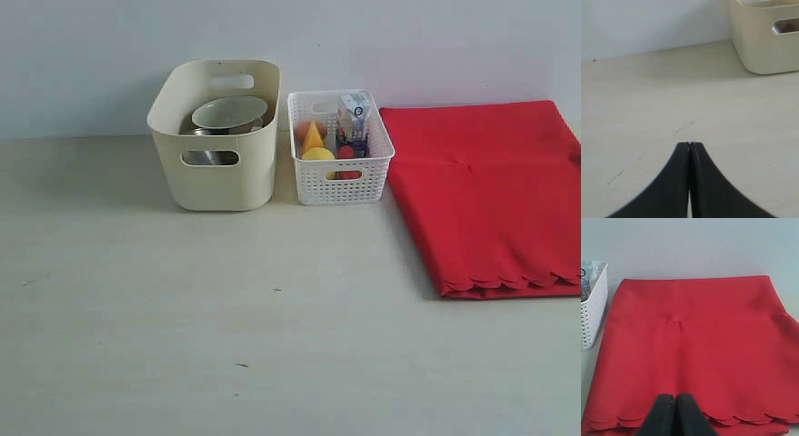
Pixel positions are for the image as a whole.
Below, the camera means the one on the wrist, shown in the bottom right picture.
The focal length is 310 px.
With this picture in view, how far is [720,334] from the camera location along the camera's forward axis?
1.747ft

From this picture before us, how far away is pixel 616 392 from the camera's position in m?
0.394

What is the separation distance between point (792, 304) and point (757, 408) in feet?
1.133

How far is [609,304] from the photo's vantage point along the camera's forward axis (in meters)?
0.661

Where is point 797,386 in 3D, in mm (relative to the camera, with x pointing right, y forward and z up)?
(140, 412, -78)

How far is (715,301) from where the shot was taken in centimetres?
62.2

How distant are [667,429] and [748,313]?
52.4cm

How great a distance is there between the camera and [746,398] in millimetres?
395

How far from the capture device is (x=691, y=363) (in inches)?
18.07

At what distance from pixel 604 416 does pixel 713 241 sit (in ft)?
1.403

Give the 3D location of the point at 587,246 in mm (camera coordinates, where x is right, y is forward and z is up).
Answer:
(-212, 632, 166)

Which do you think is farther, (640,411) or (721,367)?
(721,367)

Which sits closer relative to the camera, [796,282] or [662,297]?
[662,297]

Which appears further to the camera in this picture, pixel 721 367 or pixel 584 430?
pixel 721 367

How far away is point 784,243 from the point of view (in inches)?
25.71

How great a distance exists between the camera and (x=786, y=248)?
2.159 feet

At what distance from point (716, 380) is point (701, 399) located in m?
0.045

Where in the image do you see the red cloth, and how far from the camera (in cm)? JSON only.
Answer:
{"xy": [714, 346], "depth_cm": 50.1}
